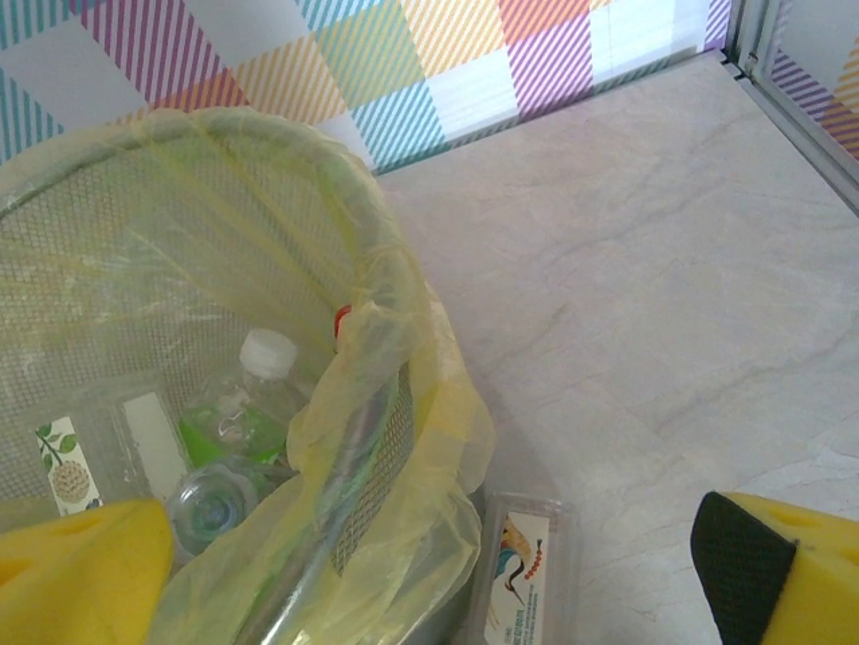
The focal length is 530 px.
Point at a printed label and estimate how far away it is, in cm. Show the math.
Location: (514, 618)
Endpoints: (494, 577), (543, 582)
Size in pixels = √((543 − 494)² + (582 − 577)²) = 49 px
Actual size ≈ 2.8 cm
Distance = focal length × actual size ÷ size in pixels = 530 × 2.8 ÷ 49 = 30.3 cm
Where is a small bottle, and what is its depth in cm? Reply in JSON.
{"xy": [246, 406], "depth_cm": 33.5}
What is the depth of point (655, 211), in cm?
47.6
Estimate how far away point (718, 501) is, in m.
0.086
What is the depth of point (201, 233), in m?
0.296
